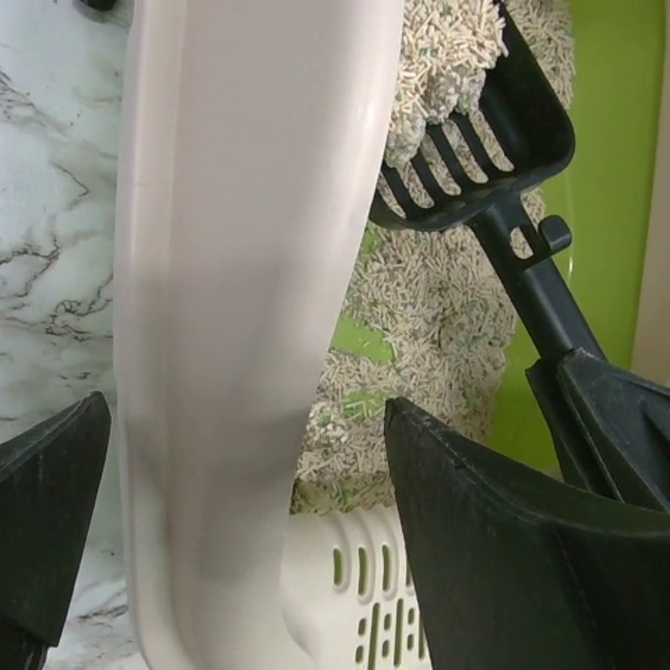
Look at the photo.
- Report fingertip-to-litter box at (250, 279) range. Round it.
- around 4 centimeters
